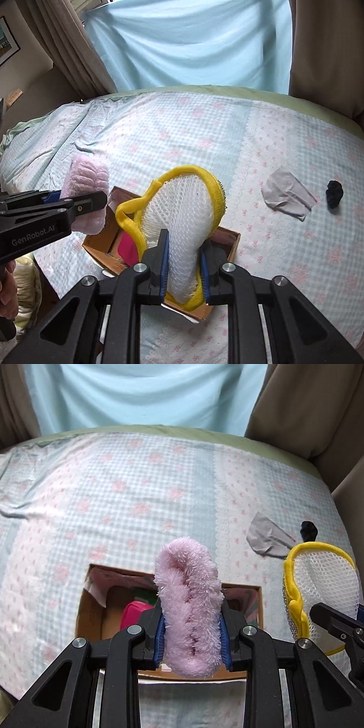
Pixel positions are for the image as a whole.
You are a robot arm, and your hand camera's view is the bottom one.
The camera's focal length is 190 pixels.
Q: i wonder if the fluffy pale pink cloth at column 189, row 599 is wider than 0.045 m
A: no
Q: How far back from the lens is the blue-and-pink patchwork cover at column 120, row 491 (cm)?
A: About 48.0 cm.
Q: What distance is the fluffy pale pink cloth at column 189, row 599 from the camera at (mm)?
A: The depth is 92 mm.
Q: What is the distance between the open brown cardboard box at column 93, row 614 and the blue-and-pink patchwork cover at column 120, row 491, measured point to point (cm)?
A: approx 34.1 cm
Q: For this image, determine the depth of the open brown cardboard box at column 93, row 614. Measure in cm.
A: I'd say 29.8 cm.
